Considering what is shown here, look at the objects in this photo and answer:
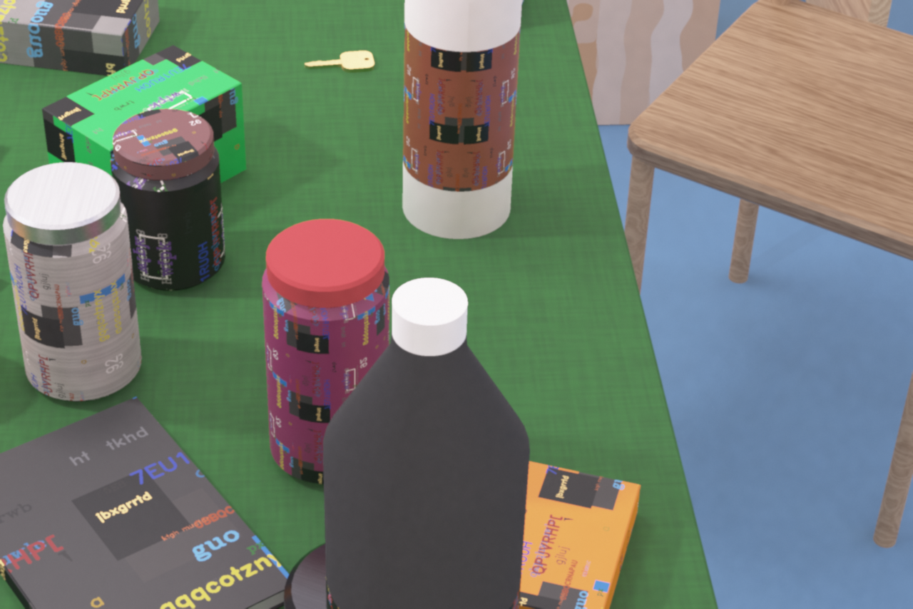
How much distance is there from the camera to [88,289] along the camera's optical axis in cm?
110.3

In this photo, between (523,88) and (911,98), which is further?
(911,98)

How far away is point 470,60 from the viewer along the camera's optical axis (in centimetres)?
121.1

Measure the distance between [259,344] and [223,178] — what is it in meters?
0.18

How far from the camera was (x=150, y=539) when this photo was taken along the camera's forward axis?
41.53 inches

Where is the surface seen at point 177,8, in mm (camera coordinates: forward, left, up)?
(1533, 227, 241)

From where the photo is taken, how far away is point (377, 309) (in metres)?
1.04

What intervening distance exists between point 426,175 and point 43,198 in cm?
28.6

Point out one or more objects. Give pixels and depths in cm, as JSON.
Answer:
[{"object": "bottle", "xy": [425, 471], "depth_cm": 76.3}, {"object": "key", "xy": [348, 62], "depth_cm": 146.9}]

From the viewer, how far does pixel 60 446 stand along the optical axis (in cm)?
111.1

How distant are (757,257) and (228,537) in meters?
1.83

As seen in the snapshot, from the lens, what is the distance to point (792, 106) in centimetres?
226.1

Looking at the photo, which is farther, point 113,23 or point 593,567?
point 113,23

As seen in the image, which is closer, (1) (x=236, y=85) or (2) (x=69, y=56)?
(1) (x=236, y=85)

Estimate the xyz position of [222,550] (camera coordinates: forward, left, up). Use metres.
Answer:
(1.050, 0.130, -0.137)

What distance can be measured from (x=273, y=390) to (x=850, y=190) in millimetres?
1199

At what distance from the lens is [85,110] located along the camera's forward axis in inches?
50.36

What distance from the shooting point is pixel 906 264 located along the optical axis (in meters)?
2.78
